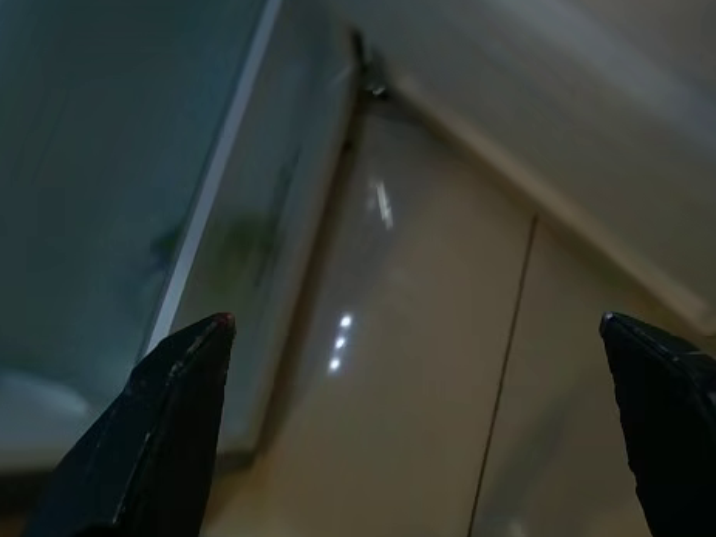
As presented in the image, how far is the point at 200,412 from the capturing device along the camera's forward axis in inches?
3.59

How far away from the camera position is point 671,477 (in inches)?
3.32

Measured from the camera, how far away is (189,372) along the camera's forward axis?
0.09m

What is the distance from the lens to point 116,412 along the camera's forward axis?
0.08m

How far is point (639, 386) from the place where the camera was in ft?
0.31

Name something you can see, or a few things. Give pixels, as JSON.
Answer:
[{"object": "bottom crisper drawer", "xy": [79, 200]}, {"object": "tiled floor", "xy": [418, 401]}]

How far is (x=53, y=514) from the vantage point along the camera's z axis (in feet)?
0.22

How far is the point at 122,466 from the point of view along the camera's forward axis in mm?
71

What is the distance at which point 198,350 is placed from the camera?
3.66 inches
